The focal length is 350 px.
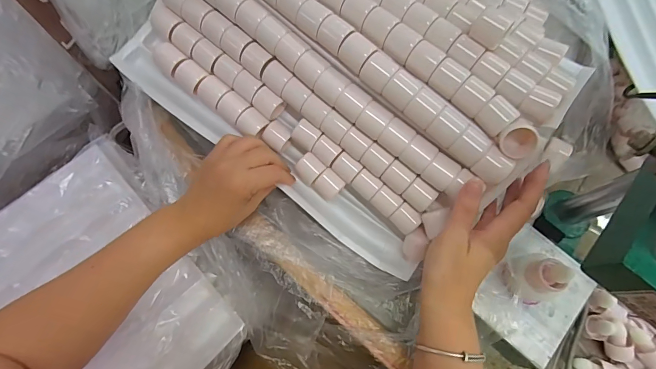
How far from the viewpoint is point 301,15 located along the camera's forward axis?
34.2 centimetres

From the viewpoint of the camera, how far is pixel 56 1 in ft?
1.010

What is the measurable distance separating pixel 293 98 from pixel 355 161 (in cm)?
9.3

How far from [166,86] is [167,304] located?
9.99 inches

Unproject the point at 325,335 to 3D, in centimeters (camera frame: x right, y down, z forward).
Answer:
(-0.3, 16.3, 38.3)

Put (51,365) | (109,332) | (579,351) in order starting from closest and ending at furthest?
(51,365) → (109,332) → (579,351)

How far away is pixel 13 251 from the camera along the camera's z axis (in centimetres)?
42.3

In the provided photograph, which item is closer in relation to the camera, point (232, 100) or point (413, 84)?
point (413, 84)

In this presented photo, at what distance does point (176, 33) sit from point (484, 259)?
385 mm

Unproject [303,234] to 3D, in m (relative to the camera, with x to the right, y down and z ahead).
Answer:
(-0.029, 0.058, 0.413)

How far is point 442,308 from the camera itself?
305mm

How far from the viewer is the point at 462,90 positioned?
31.9 cm

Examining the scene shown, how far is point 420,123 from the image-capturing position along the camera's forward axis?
329 millimetres

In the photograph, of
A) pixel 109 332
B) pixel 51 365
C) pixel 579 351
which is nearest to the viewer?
pixel 51 365

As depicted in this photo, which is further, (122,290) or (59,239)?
(59,239)

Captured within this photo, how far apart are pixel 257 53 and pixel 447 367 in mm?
347

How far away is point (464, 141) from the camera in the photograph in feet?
1.041

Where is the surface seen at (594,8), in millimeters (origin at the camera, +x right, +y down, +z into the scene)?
(265, -176, 352)

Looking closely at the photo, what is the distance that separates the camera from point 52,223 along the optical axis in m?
0.433

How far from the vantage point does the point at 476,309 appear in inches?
14.56

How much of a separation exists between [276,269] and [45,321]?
201 millimetres

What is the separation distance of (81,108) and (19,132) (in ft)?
0.304

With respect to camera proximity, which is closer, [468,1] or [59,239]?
[468,1]
